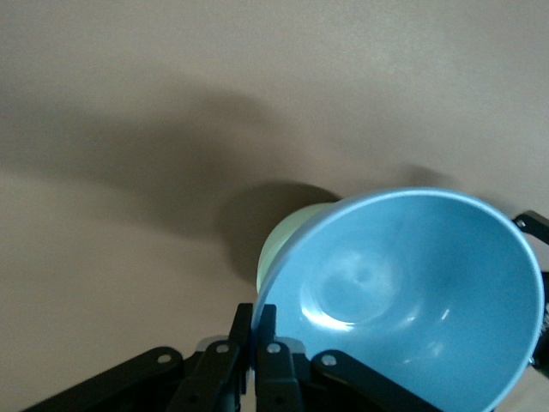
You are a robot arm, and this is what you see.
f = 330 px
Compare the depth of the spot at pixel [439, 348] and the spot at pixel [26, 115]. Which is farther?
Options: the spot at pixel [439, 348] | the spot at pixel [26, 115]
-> the spot at pixel [26, 115]
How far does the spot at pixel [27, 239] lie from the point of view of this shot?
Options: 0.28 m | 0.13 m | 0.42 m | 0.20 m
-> 0.28 m
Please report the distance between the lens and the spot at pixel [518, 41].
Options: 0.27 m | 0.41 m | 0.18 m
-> 0.27 m
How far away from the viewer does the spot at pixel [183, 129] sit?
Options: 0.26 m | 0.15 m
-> 0.26 m
